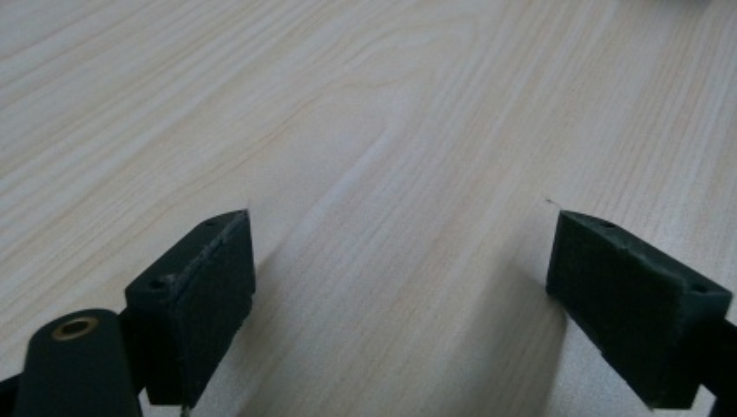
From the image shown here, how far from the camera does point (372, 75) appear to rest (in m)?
0.140

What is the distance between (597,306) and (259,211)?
8.9cm

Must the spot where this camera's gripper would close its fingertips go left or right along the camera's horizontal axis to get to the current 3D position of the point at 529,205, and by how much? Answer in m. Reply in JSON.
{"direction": "right", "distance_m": 0.039}

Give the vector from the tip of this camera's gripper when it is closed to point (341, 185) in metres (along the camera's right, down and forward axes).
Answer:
(-0.018, -0.015, 0.004)

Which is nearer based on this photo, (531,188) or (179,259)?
(179,259)

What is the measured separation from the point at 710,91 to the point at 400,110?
11.4cm

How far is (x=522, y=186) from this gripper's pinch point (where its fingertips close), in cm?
4.1

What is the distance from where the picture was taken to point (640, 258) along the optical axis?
6.6 centimetres

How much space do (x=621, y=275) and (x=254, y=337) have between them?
0.273ft

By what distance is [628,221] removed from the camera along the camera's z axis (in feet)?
0.367

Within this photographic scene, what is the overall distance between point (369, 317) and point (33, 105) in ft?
0.463

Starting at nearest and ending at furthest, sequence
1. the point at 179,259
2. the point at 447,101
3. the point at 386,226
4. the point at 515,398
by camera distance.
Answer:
the point at 179,259, the point at 515,398, the point at 386,226, the point at 447,101

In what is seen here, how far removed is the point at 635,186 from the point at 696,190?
1.9cm

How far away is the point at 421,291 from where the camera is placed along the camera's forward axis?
0.334 ft

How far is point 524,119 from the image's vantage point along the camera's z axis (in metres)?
0.131

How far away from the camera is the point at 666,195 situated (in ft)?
0.382

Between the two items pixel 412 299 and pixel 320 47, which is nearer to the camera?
pixel 412 299

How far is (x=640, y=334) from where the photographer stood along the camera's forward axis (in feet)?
0.217

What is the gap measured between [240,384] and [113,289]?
0.148ft

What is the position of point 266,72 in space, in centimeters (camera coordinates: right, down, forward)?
(-3.8, -5.1, 14.1)

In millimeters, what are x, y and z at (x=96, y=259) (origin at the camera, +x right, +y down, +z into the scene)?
(-77, 14, 106)

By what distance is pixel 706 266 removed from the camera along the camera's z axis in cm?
10.5

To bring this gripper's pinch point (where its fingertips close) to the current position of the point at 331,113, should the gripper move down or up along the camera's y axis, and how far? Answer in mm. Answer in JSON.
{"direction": "up", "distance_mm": 41}

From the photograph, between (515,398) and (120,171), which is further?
(120,171)

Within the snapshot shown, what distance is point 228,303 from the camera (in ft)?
0.251

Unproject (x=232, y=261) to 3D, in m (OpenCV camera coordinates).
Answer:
(-0.029, 0.011, 0.079)

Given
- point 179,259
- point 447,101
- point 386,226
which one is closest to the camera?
point 179,259
